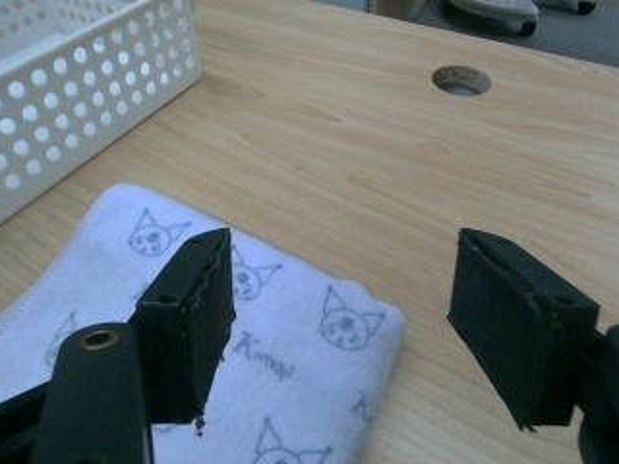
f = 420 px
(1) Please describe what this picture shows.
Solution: The picture shows a pale cloth printed with cartoon characters lying on a light wooden table between two black gripper fingers, with a perforated white basket nearby.
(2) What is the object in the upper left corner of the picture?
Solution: A white perforated plastic basket.
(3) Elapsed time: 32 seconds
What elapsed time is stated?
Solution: 32 seconds.
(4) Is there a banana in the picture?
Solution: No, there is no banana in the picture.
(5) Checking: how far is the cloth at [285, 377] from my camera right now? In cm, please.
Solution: ~16.6 centimetres.
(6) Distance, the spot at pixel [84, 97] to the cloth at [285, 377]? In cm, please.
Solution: ~22.5 centimetres.
